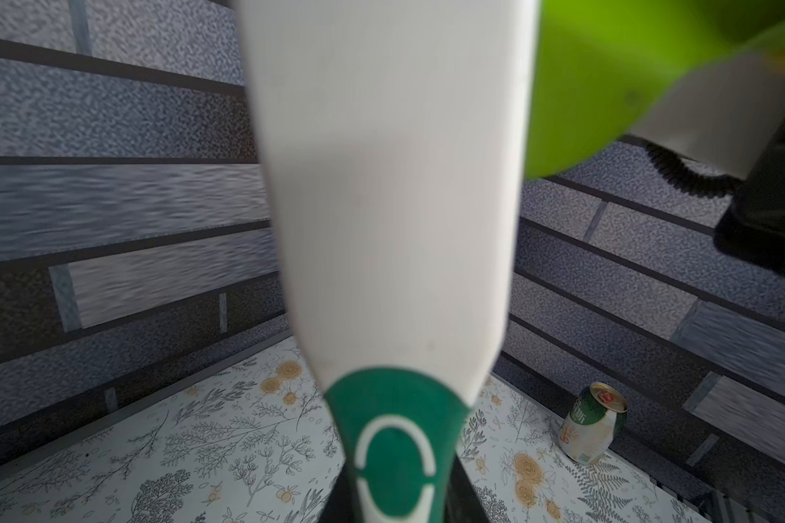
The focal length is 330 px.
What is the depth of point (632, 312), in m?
0.551
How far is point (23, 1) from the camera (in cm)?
25.4
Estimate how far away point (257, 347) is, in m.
0.581
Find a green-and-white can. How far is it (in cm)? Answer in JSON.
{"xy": [593, 423], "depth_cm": 48.7}
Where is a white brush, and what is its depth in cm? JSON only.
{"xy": [390, 178], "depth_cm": 4.5}
